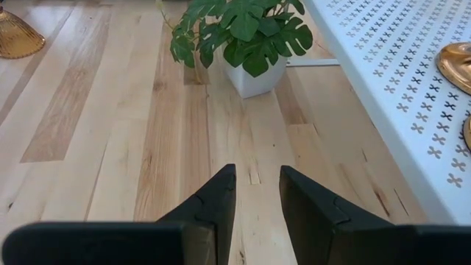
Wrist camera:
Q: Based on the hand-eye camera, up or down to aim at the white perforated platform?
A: Up
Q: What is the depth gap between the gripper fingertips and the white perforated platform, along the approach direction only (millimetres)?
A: About 113 mm
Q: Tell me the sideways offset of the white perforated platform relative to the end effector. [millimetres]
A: Right by 111 mm
